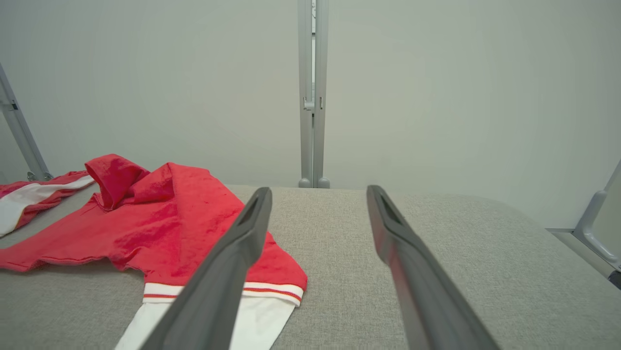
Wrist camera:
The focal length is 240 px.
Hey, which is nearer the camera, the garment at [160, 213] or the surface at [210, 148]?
garment at [160, 213]
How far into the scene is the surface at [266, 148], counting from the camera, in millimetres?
774
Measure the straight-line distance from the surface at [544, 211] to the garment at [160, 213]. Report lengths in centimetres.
114.9
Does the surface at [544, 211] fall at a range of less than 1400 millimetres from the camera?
yes
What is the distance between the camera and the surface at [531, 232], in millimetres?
371
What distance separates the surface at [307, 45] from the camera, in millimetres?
647
